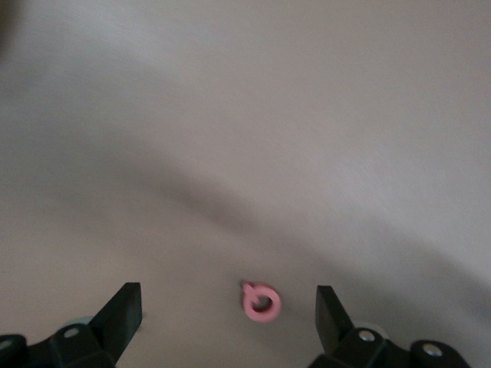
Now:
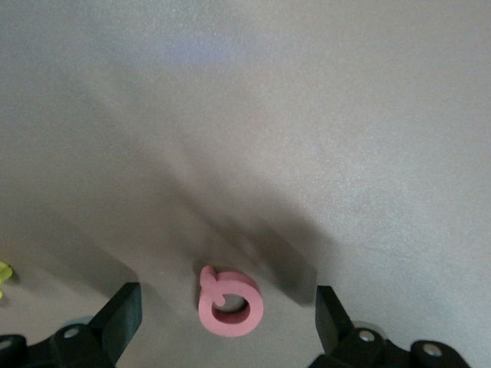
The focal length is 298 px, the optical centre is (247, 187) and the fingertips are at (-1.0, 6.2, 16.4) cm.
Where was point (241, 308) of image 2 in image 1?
[268, 303]
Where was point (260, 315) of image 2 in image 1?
[279, 304]
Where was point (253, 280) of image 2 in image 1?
[272, 285]
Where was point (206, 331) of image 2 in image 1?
[251, 321]
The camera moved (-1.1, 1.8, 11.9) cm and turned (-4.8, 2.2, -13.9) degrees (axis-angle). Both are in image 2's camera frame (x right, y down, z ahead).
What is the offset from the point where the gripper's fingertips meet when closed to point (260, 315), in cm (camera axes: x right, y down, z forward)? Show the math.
Same point in image 1: (279, 304)
Lens distortion: small
Corrected for the turn = (279, 304) rotated by (4.8, -2.2, 13.9) degrees = (242, 279)
Shift in y = 279 - 315 = -36 px
Pixels from centre = 279 - 187 = 92 px
Depth = (focal length * move down - pixels from centre * move ahead) / shift = (298 * 1.8 - 92 * 11.9) / (-36) = (536.4 - 1094.8) / (-36) = -558.4 / (-36) = 15.5 cm
Right of the camera = (x - centre x) * depth / focal length = (260 - 247) * 15.5 / 298 = 0.7 cm
Down from the camera = (y - centre y) * depth / focal length = (315 - 187) * 15.5 / 298 = 6.7 cm
From the fingertips = (right, down, depth) - fingertips = (0.7, 6.7, 15.5) - (-1.0, 6.2, 16.4) = (1.7, 0.5, -0.9) cm
Would the fingertips close on that exact spot? yes
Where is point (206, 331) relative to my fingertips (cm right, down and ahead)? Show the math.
Same point in image 1: (251, 321)
Lens distortion: small
Corrected for the turn = (251, 321) rotated by (4.8, -2.2, 13.9) degrees = (211, 288)
Shift in y = 288 - 331 = -43 px
Pixels from centre = 288 - 187 = 101 px
Depth = (focal length * move down - pixels from centre * move ahead) / shift = (298 * 1.8 - 101 * 11.9) / (-43) = (536.4 - 1201.9) / (-43) = -665.5 / (-43) = 15.5 cm
Right of the camera = (x - centre x) * depth / focal length = (206 - 247) * 15.5 / 298 = -2.1 cm
Down from the camera = (y - centre y) * depth / focal length = (331 - 187) * 15.5 / 298 = 7.5 cm
From the fingertips = (right, down, depth) - fingertips = (-2.1, 7.5, 15.5) - (-1.0, 6.2, 16.4) = (-1.1, 1.3, -0.9) cm
Would the fingertips close on that exact spot? maybe
